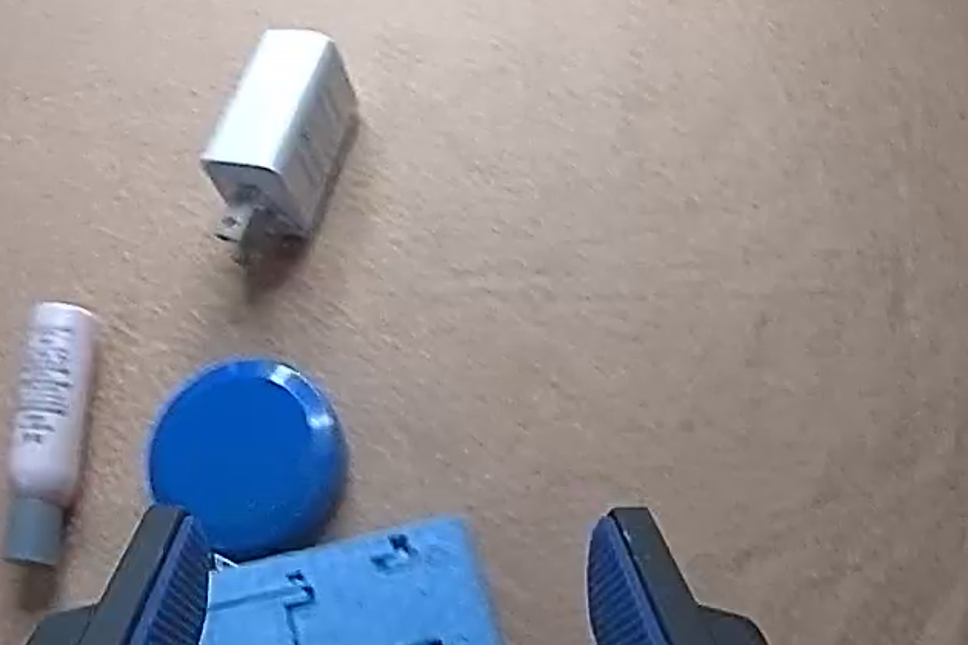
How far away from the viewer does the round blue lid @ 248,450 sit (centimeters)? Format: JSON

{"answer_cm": 22.8}

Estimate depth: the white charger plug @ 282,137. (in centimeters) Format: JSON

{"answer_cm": 24.5}

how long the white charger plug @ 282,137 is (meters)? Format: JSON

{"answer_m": 0.065}

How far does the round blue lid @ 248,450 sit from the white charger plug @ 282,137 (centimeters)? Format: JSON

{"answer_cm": 8.1}

